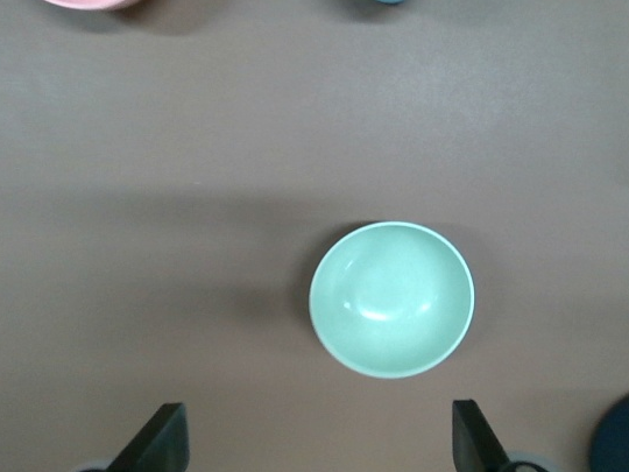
Q: What forward advance puts the fingertips level with the green bowl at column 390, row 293? A rough figure will do.
A: Approx. 247 mm.
Q: To grab the green bowl, do I steer left or right?
A: Right.
